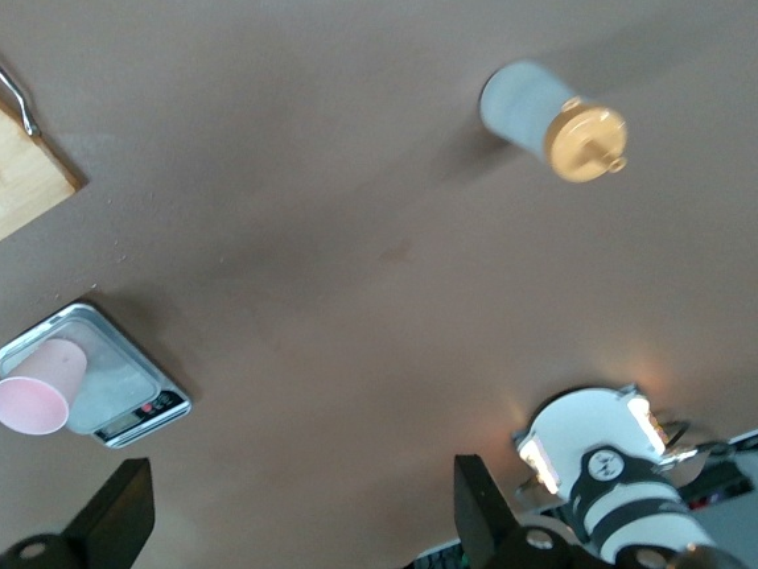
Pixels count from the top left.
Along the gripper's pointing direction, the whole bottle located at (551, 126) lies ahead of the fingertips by 211 millimetres.
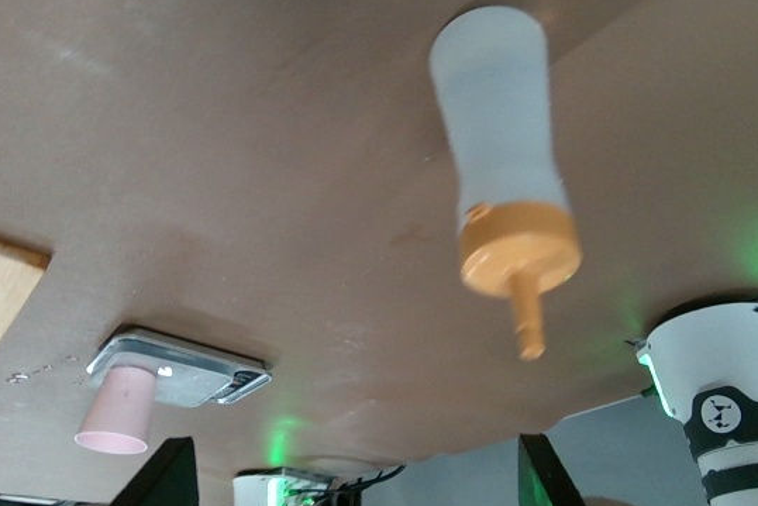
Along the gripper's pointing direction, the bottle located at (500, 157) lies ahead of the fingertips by 105 millimetres.
